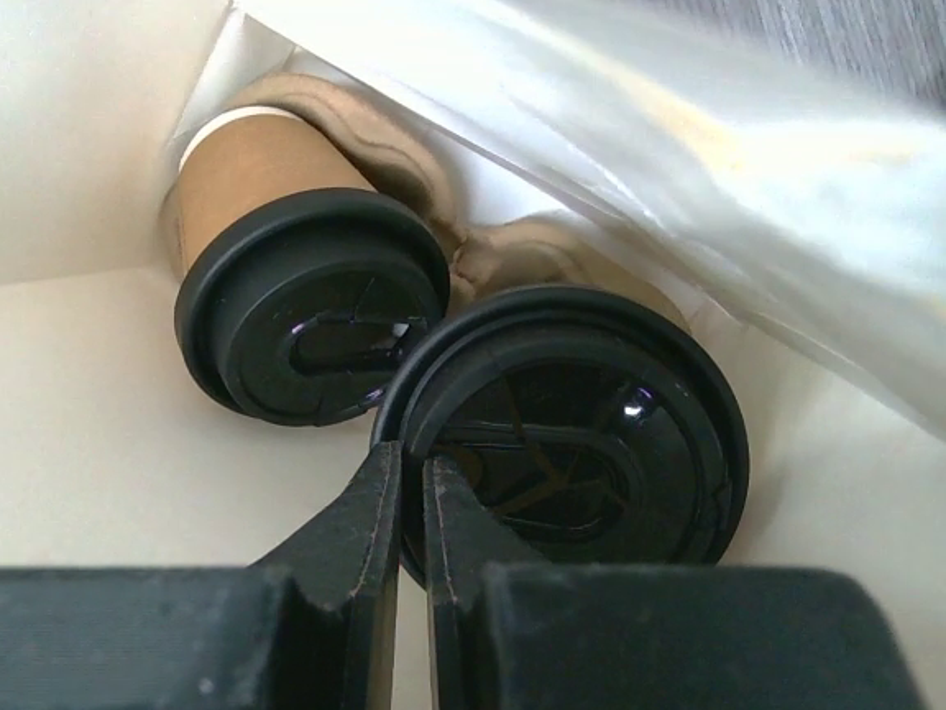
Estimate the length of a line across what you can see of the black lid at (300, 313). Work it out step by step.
Actual size ≈ 8.3 cm
Edge pixels: (230, 407), (388, 197)
Size in the image = sqrt((388 - 230)^2 + (407 - 197)^2) = 263 px
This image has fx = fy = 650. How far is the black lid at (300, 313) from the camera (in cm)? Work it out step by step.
Depth = focal length * actual size / size in the image = 650 * 8.3 / 263 = 20.5 cm
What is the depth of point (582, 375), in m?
0.142
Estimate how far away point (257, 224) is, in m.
0.175
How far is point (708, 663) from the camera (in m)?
0.031
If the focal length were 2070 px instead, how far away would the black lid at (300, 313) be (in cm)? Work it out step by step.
Depth = focal length * actual size / size in the image = 2070 * 8.3 / 263 = 65.3 cm
